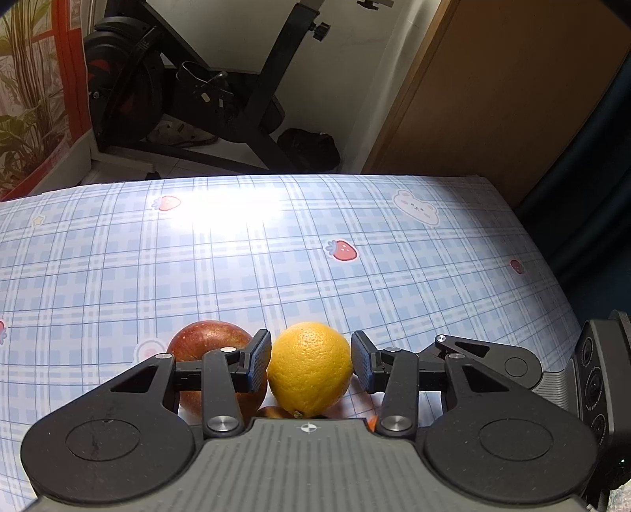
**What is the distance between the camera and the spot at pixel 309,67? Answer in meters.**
Maybe 0.889 meters.

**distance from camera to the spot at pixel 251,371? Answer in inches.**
It's about 3.9 inches away.

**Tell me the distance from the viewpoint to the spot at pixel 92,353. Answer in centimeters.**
Depth: 16.8 centimeters.

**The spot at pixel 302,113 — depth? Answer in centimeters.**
The spot at pixel 302,113 sits about 104.3 centimeters away.

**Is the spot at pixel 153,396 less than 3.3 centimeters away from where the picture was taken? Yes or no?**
no

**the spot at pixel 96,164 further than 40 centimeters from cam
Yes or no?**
yes

